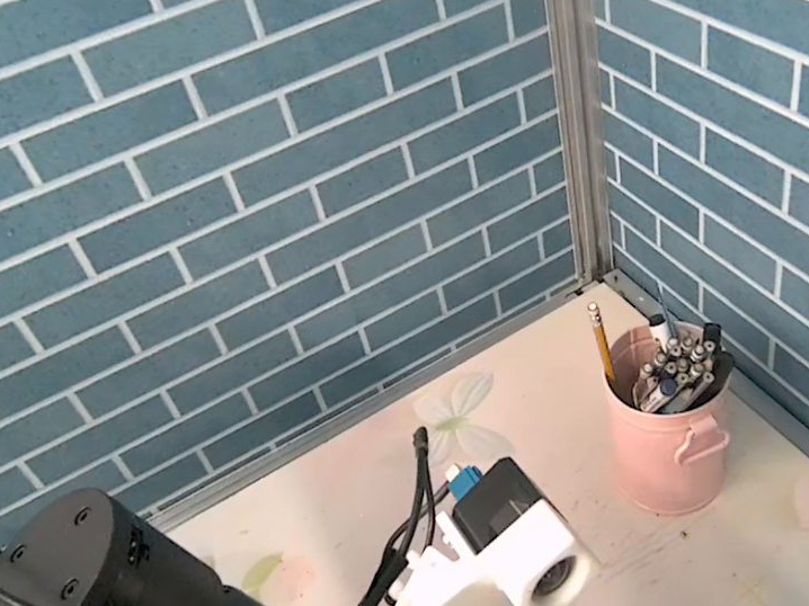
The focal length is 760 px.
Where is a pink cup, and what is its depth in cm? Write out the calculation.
Pixel: (672, 452)
Endpoints: (609, 425), (720, 415)
Size in the image = √((720 - 609)² + (425 - 415)²) = 111 px
True size ≈ 8.0 cm
Depth = focal length × true size / size in the image = 760 × 8.0 / 111 = 54.8 cm
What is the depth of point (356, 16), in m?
0.619
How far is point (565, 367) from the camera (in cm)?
74.8
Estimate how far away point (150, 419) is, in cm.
70.2
